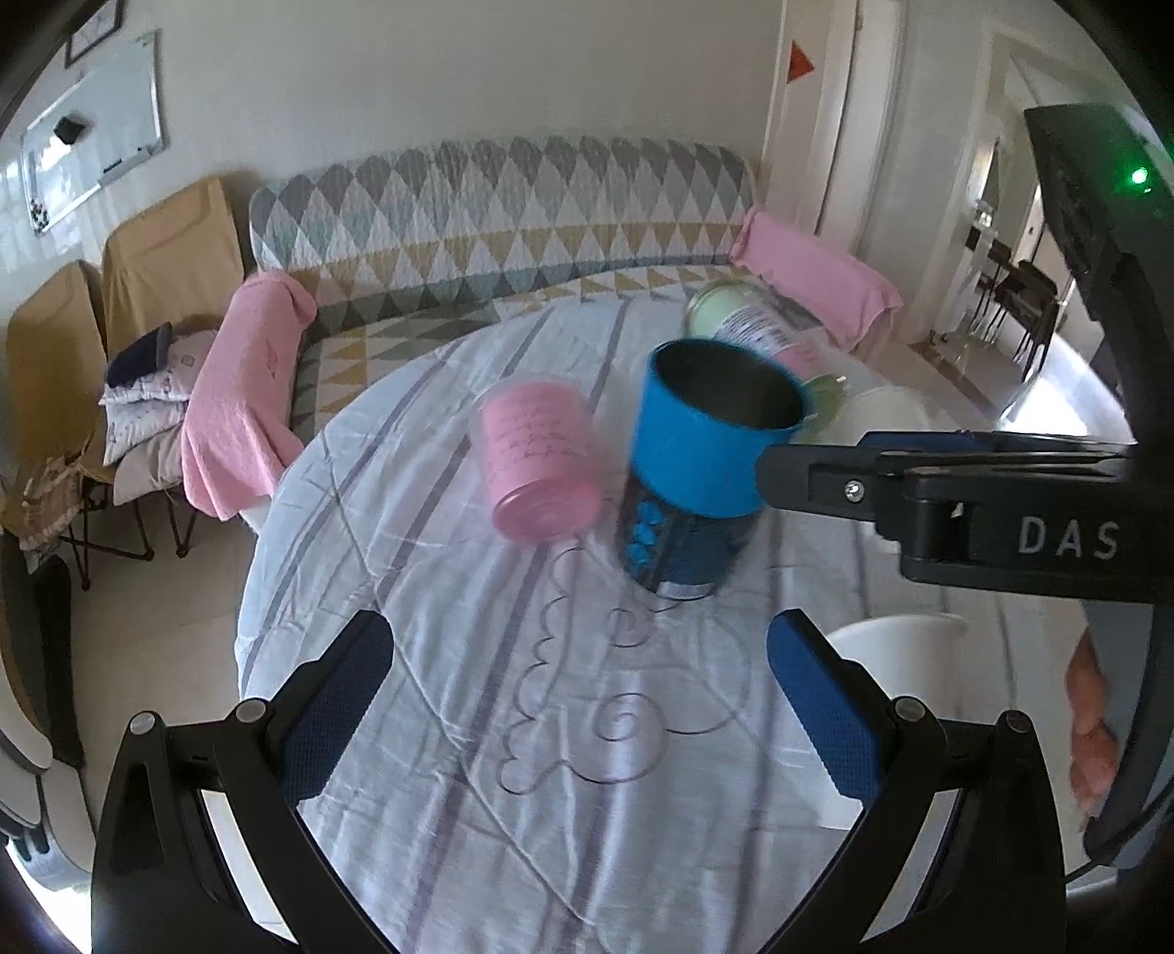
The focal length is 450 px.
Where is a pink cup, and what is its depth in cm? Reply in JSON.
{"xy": [540, 462], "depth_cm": 20.0}
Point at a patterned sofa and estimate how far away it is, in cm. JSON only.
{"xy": [500, 213], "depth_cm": 102.1}
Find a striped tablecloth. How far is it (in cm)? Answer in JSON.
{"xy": [456, 734], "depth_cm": 16.4}
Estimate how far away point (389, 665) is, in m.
0.10
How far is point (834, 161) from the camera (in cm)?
172.2
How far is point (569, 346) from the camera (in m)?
0.35
